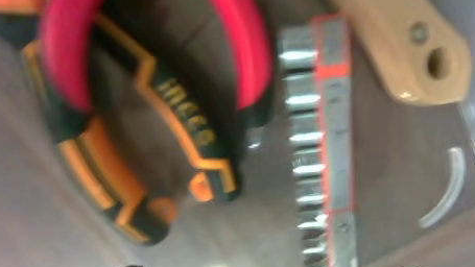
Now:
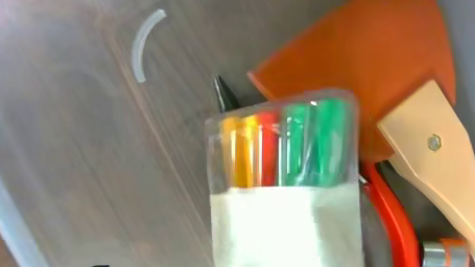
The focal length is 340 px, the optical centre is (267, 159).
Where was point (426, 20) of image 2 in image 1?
out of view
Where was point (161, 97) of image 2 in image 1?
out of view
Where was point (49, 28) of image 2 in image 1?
out of view
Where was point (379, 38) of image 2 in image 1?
out of view
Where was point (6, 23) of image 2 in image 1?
out of view
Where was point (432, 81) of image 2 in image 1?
out of view
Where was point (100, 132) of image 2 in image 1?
out of view
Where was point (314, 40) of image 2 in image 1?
out of view
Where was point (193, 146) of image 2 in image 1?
out of view
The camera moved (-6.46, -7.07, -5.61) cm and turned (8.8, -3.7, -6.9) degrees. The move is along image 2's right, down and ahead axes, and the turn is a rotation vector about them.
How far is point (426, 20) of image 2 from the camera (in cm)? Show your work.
Match in image 1: out of view, so can't triangulate
Depth by eye ≈ 16.8 cm
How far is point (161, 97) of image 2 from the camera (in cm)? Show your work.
Match in image 1: out of view, so can't triangulate
Depth by eye ≈ 18.7 cm
